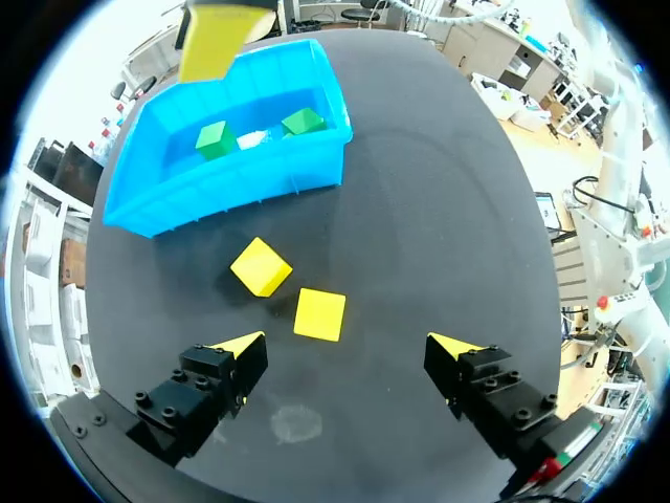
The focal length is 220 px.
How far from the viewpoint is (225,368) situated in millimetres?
62

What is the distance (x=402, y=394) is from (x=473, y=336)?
0.271ft

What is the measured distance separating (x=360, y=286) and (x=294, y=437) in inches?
5.97

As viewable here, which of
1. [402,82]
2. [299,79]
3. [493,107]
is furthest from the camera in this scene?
[493,107]

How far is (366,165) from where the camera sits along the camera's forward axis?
0.197 m

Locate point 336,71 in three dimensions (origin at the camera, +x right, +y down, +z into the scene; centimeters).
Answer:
(-1.2, -26.0, 23.1)

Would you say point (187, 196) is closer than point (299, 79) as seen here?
Yes

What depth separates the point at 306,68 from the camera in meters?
0.177

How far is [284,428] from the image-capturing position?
0.145 m

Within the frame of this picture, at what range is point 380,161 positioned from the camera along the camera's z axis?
198mm

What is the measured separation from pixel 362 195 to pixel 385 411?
0.191m

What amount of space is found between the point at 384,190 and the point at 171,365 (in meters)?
0.274

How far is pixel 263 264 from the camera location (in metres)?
0.143

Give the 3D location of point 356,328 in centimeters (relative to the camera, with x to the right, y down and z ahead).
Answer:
(0.9, 5.7, 16.7)

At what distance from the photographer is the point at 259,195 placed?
0.170m

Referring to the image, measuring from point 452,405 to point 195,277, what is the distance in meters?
0.213

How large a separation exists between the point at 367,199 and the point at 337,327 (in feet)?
0.367

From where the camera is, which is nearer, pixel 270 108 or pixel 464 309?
pixel 464 309

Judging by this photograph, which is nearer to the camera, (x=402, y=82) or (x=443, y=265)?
(x=443, y=265)

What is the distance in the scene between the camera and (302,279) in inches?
6.80

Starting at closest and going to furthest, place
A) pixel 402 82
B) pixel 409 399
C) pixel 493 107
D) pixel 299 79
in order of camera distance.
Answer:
pixel 409 399
pixel 299 79
pixel 402 82
pixel 493 107

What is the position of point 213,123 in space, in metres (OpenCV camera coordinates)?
(-0.163, -0.164, 0.199)

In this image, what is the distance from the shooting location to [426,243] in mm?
184
